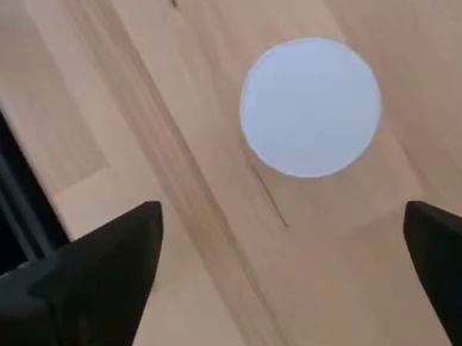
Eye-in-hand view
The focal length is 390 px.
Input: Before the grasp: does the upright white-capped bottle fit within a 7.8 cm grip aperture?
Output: Yes
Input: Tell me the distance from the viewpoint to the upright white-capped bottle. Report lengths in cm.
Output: 12.4
